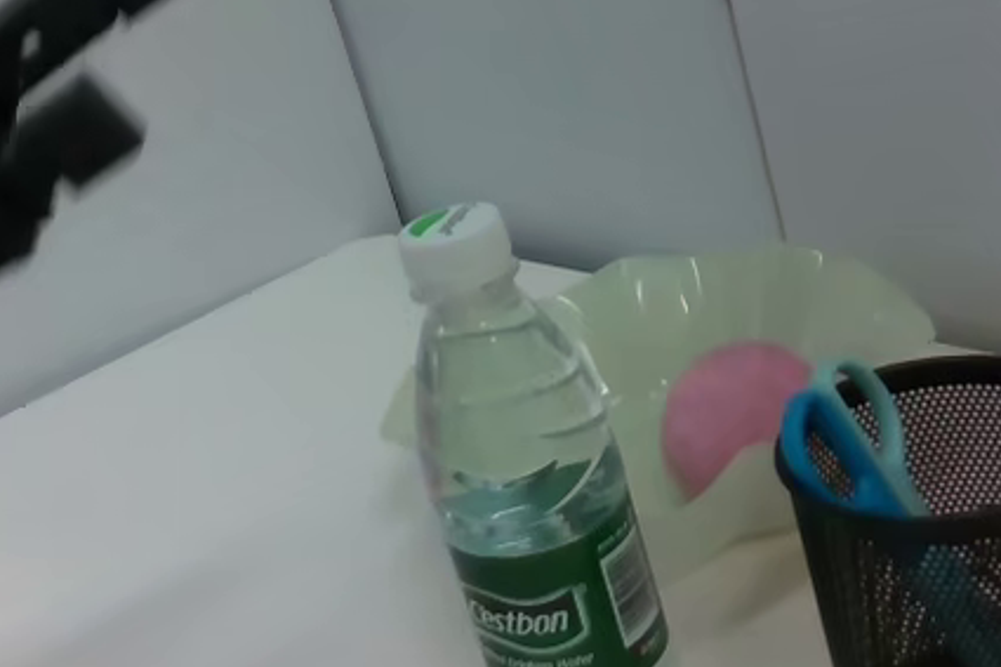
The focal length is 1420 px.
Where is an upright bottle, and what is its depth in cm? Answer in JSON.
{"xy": [535, 514], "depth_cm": 41.9}
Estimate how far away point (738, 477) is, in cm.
48.8
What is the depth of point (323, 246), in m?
1.020
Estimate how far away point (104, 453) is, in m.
0.797
